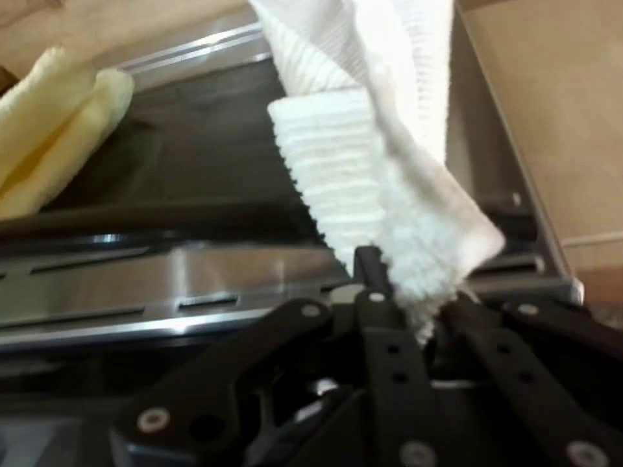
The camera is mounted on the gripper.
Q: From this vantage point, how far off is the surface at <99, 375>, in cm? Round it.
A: 28 cm.
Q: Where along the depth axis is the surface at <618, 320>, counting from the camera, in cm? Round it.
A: 26 cm.
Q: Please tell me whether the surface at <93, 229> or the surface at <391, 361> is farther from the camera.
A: The surface at <93, 229>.
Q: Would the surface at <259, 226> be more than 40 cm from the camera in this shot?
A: No.
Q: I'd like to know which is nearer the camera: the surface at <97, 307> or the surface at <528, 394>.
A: The surface at <528, 394>.
